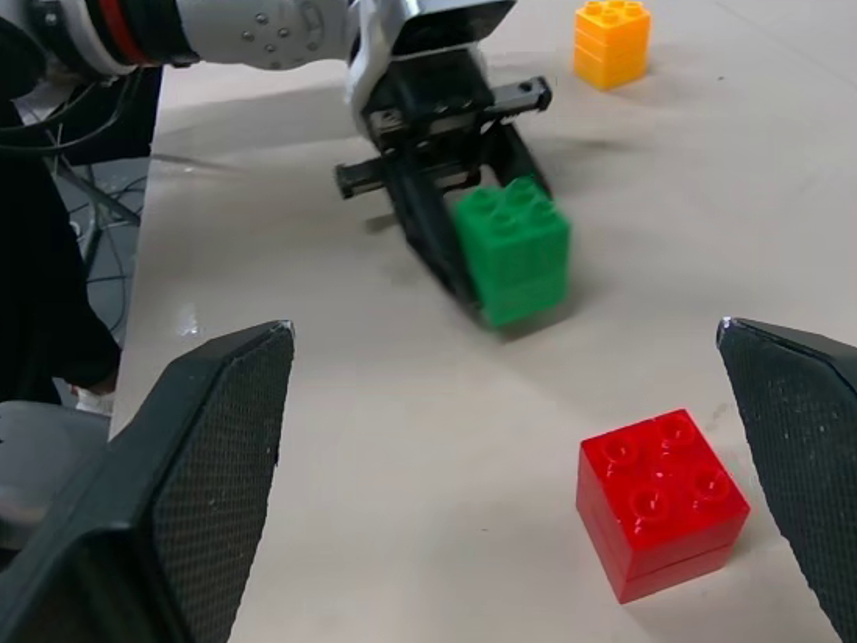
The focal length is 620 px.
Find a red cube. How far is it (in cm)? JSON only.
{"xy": [659, 498], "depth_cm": 15.5}
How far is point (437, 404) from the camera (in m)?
0.221
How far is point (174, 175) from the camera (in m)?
0.347
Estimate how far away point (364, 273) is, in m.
0.272
